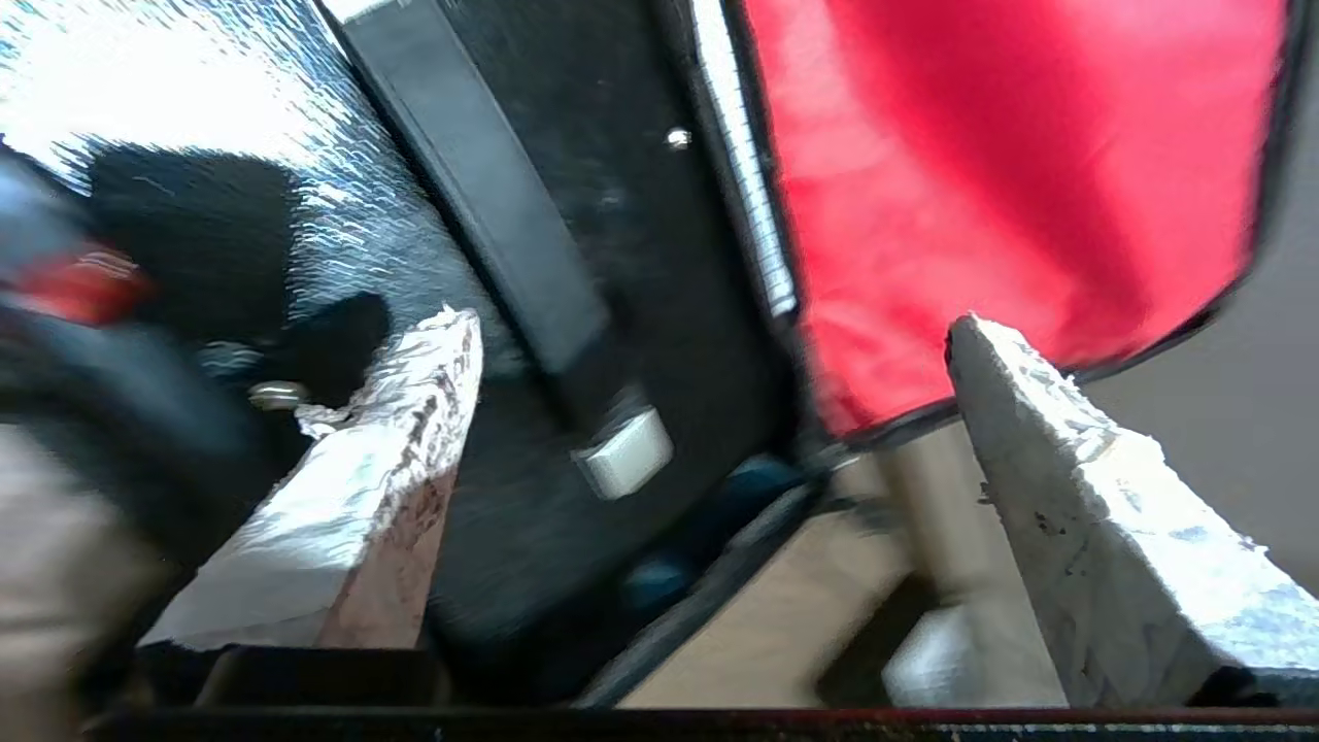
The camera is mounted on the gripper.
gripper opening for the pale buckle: 1.3 inches
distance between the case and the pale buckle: 3.1 inches
